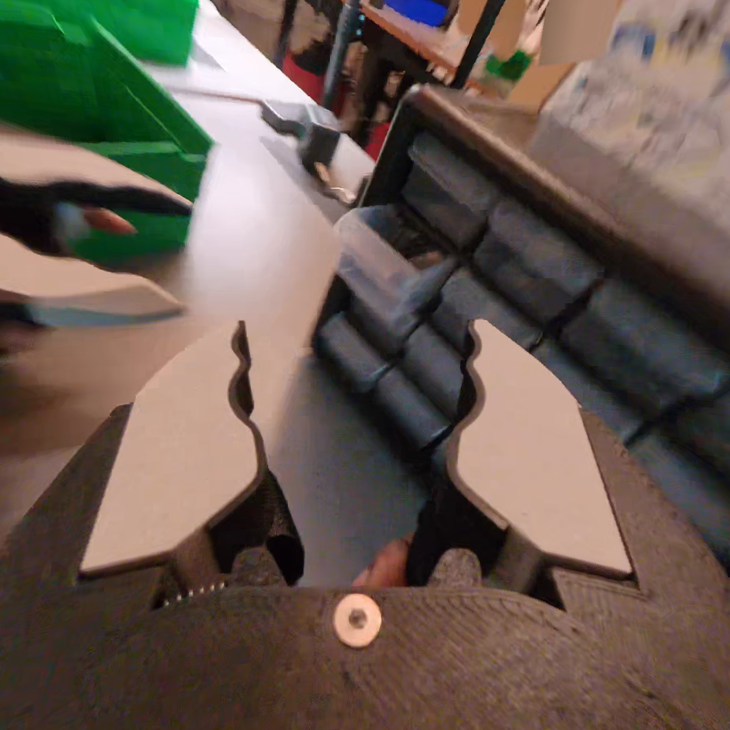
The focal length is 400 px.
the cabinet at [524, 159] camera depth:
17.2 centimetres
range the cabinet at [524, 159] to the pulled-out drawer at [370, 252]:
8.2 centimetres
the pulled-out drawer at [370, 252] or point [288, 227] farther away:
Point [288, 227]
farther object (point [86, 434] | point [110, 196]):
Point [86, 434]
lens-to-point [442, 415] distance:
27.1 centimetres
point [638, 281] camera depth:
15.6 centimetres
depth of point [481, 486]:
7.3 centimetres
